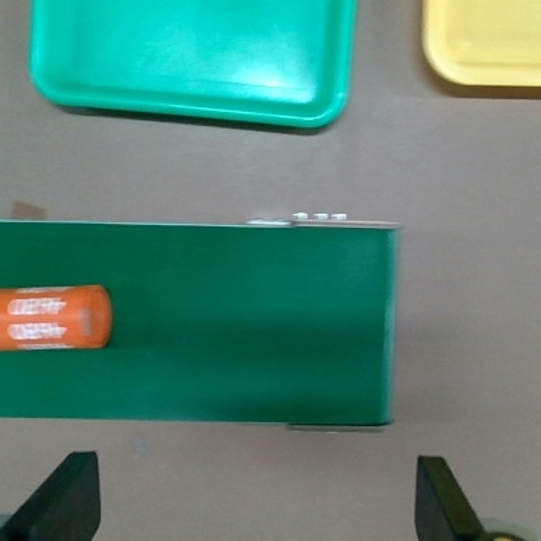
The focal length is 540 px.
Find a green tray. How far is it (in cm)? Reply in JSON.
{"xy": [249, 323], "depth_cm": 40.2}
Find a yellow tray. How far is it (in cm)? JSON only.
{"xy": [529, 11], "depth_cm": 44.5}
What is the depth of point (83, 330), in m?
0.369
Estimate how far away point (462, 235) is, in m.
0.466
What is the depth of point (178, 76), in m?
0.449
